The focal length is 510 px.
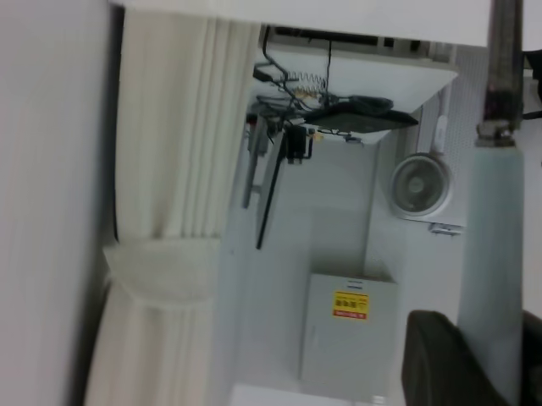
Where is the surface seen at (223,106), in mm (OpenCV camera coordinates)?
(-71, -164, 835)

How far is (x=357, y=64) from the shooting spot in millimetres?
1224

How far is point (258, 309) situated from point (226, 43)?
2978mm

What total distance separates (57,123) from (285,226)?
296.3 centimetres

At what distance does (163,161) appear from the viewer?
2.612 ft

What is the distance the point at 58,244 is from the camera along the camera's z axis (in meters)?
0.699

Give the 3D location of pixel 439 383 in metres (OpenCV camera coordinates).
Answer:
(0.031, 0.032, 0.094)

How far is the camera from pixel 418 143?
105.94 inches

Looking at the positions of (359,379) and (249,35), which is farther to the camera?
(359,379)

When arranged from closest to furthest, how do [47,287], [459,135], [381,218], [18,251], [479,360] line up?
[479,360], [18,251], [47,287], [459,135], [381,218]

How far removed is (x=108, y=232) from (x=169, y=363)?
238mm

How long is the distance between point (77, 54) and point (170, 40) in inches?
5.80

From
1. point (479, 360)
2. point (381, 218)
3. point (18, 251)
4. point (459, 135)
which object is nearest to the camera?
point (479, 360)

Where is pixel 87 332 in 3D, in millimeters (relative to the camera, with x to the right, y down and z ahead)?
(-293, 205, 848)

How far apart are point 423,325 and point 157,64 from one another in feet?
2.367

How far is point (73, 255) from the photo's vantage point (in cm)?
75.0

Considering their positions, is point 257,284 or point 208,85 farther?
point 257,284

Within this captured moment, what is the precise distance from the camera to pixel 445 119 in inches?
101.41

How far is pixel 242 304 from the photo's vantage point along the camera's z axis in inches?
143.14

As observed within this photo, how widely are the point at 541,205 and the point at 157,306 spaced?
2.760 meters

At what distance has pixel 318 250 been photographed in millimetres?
3547

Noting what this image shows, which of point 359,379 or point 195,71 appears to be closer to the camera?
point 195,71

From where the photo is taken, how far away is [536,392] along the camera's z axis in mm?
112
